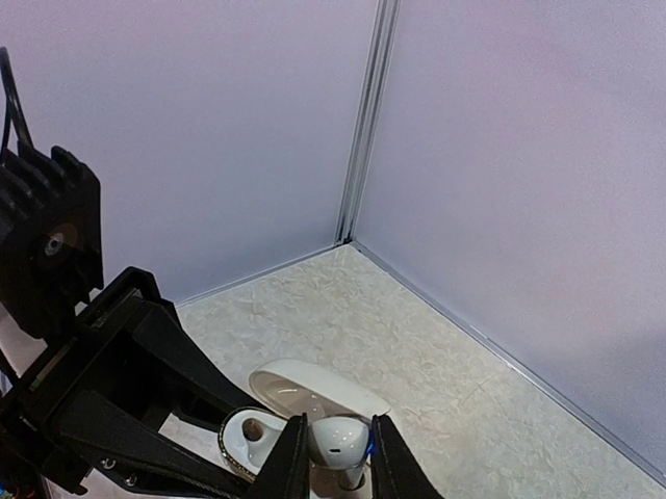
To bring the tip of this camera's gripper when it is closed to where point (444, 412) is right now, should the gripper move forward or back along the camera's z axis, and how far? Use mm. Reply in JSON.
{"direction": "forward", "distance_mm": 385}

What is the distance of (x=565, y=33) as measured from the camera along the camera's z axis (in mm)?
374

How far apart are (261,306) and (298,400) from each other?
527 mm

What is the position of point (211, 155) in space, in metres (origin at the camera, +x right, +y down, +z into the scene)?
(-0.196, -0.148, 0.532)

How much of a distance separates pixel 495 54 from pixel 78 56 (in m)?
0.601

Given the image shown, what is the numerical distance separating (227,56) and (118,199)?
26.6 cm

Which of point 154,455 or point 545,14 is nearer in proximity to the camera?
point 154,455

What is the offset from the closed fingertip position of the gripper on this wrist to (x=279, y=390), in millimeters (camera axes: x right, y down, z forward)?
(-18, -9, 10)

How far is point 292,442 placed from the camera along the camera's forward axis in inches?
3.02

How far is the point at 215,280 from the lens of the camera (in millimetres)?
673

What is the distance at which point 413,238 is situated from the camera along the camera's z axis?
71.4cm

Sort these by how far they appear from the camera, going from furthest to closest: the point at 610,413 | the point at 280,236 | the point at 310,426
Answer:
the point at 280,236 → the point at 610,413 → the point at 310,426

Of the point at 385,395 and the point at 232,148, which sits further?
the point at 232,148

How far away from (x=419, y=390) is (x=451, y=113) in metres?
0.464

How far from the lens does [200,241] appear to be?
0.601 meters

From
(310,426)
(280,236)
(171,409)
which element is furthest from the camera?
(280,236)

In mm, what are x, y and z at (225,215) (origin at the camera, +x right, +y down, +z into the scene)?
(-195, -58, 612)

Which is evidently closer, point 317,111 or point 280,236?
point 317,111

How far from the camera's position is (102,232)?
1.512 feet

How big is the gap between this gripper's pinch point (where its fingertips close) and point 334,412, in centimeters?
0.6

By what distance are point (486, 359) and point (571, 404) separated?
194 millimetres

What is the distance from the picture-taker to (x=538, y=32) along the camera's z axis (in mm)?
404

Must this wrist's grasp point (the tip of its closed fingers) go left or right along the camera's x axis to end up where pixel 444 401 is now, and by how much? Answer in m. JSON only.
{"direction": "right", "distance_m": 0.169}

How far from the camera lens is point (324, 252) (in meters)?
0.841

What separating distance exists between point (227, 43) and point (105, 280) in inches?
16.43

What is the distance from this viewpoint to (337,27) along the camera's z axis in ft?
1.802

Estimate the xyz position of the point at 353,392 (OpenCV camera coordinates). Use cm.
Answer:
(0.6, 4.3, 9.9)
